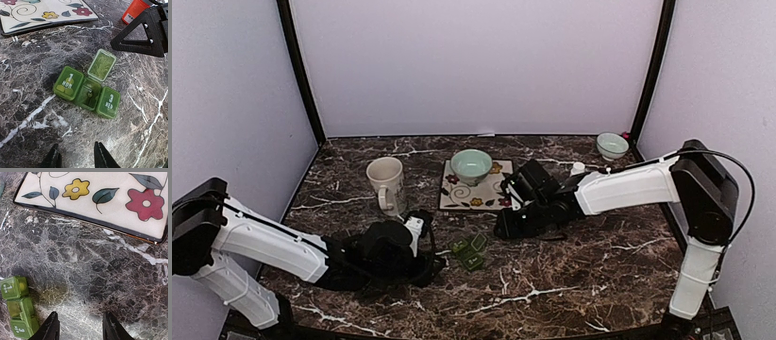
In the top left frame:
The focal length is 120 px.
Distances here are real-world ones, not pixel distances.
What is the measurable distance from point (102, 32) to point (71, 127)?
0.207 meters

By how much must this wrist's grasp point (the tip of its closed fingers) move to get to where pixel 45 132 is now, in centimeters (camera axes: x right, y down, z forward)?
(-4.2, 0.4, 4.0)

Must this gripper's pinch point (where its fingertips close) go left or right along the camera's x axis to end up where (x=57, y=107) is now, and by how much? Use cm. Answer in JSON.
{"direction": "left", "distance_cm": 2.9}

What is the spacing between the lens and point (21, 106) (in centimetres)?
13.4

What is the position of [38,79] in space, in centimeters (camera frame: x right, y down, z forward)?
(-6.3, -0.7, 15.7)

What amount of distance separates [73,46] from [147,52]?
123 mm

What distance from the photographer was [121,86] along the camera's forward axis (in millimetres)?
204

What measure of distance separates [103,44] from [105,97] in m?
0.125

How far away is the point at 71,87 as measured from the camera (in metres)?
0.142

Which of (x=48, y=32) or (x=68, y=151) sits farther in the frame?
(x=48, y=32)

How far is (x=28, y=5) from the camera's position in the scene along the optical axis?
0.664ft

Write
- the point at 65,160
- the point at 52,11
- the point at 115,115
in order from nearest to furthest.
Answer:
1. the point at 65,160
2. the point at 115,115
3. the point at 52,11

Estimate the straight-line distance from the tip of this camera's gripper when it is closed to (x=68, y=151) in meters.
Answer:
0.051

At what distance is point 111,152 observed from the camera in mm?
149

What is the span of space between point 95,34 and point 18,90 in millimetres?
188

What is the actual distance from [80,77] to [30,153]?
0.371 feet

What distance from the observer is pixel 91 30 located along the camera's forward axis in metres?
0.241

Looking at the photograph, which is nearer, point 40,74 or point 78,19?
point 40,74

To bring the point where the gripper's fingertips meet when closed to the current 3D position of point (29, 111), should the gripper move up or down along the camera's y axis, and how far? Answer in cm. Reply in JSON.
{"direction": "up", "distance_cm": 2.0}

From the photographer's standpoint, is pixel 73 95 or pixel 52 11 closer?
pixel 73 95

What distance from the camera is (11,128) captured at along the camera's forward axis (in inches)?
4.68

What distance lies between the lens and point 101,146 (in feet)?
0.272

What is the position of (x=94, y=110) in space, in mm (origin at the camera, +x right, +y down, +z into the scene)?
(13, 34, 151)

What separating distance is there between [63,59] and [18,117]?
11.0 cm

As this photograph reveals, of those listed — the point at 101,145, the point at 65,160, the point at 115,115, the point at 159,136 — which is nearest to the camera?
the point at 101,145

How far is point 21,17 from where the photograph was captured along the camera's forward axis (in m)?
0.181

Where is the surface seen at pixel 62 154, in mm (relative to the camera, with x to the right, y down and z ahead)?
(-25, 87, 128)
